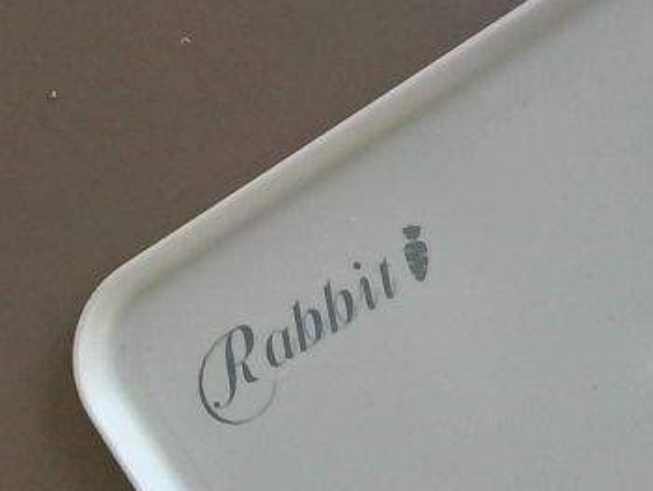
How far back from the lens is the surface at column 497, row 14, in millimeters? 260 millimeters
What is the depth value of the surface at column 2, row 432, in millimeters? 282 millimeters
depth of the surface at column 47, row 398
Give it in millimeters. 280 millimeters
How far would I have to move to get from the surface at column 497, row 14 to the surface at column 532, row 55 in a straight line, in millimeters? 16 millimeters
